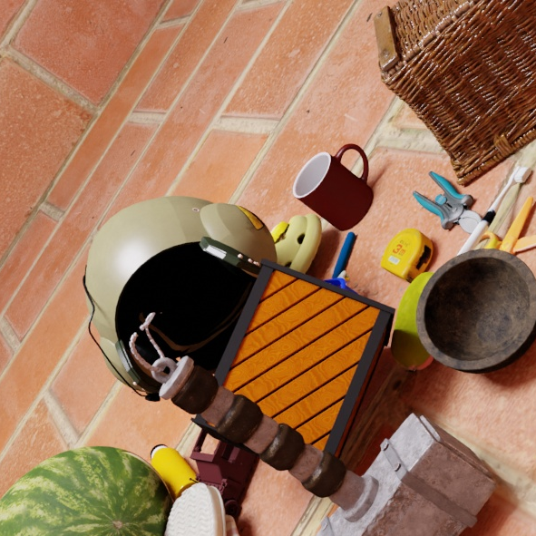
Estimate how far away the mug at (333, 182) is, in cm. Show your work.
Edge pixels: (346, 144), (346, 230)
True span ≈ 11.7 cm
Span in pixels = 230 - 144 = 86 px
Focal length ≈ 830 px
Distance from the camera = focal length * true span / span in pixels = 830 * 11.7 / 86 = 112.9 cm
